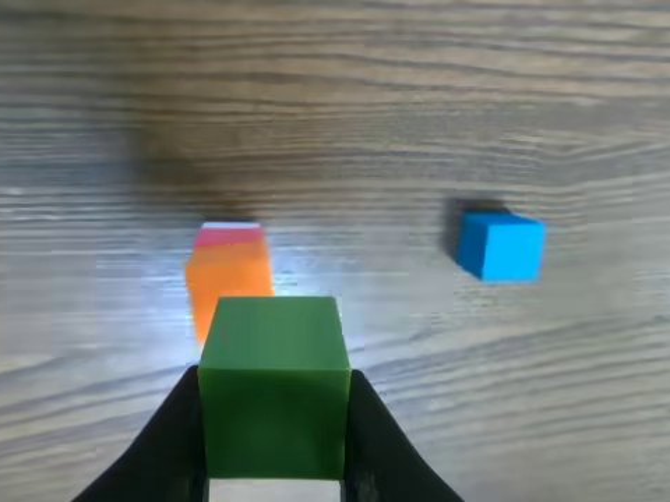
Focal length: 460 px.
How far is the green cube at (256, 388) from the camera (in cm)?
8.4
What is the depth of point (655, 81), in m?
0.212
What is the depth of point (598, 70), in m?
0.209
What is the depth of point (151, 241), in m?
0.215
